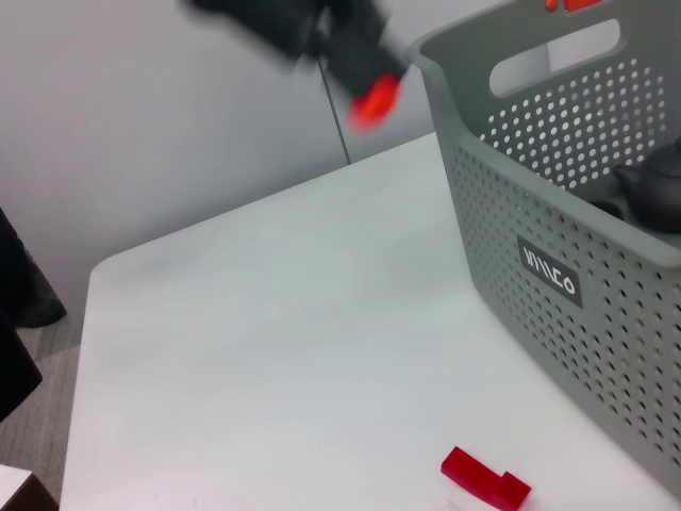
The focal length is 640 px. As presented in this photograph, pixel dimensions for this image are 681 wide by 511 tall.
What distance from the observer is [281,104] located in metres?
0.753

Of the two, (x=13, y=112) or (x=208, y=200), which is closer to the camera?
(x=13, y=112)

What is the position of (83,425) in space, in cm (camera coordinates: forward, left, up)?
(50.9, 20.6, -12.9)

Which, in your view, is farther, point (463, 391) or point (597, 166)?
point (597, 166)

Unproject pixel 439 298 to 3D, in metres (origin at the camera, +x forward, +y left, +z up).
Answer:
(0.518, -0.075, -0.031)

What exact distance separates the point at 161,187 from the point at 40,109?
0.148 metres

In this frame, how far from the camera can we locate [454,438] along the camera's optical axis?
40.0 centimetres

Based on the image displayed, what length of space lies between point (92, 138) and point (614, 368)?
1.959 feet

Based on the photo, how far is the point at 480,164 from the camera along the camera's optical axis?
375mm

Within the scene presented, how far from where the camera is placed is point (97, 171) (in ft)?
2.402

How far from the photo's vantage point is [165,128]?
28.71 inches

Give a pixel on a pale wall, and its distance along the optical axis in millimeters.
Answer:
(161,139), 734 millimeters

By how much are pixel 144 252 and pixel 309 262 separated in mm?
226

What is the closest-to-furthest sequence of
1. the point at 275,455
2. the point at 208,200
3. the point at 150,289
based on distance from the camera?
the point at 275,455 → the point at 150,289 → the point at 208,200

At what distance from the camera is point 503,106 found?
0.485 metres

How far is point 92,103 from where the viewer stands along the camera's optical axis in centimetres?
69.5

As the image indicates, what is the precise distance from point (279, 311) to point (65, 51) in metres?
0.357

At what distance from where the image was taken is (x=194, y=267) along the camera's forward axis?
67.3cm
